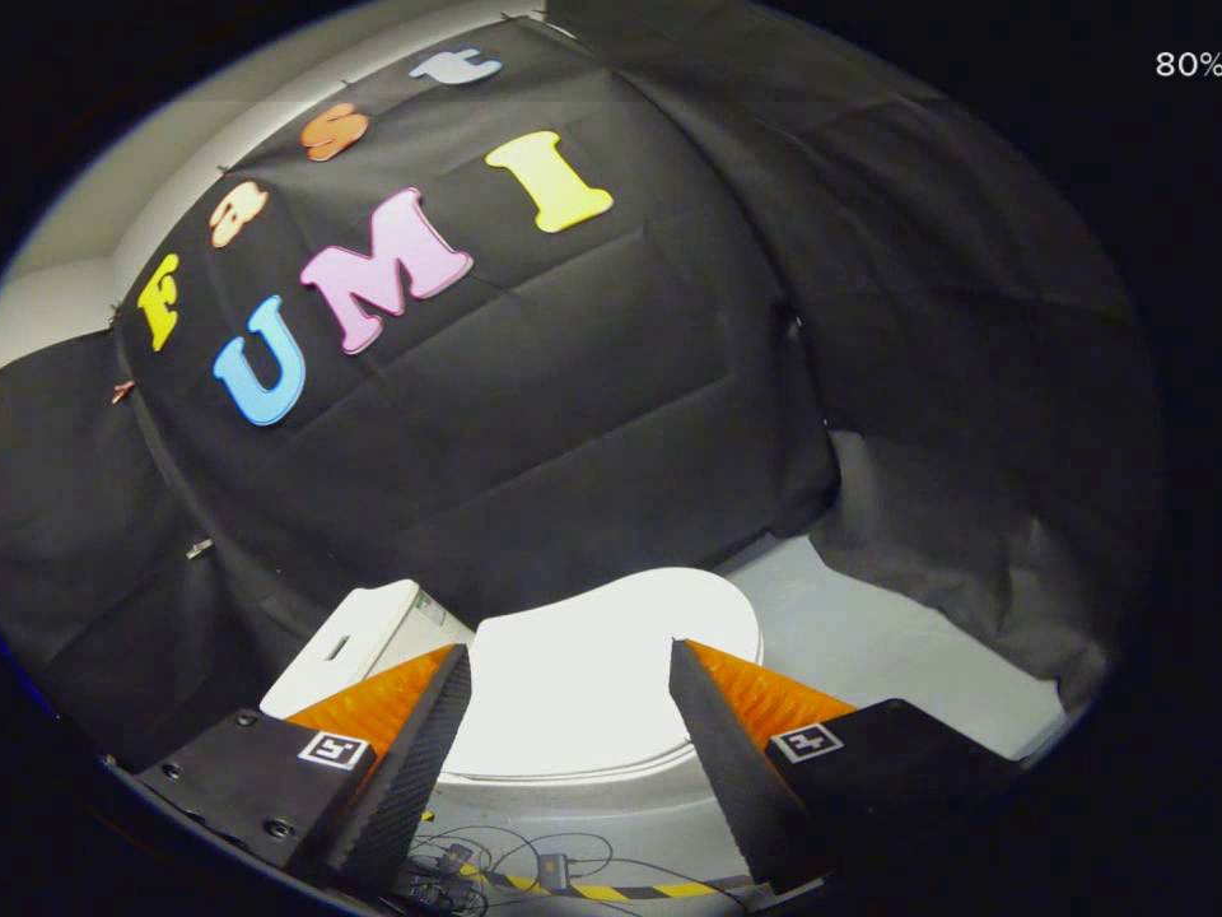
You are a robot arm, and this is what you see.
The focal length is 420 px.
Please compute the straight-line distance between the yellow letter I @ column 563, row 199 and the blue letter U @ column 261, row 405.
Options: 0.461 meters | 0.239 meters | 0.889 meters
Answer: 0.889 meters
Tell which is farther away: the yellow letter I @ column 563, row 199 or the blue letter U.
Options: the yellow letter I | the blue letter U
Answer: the blue letter U
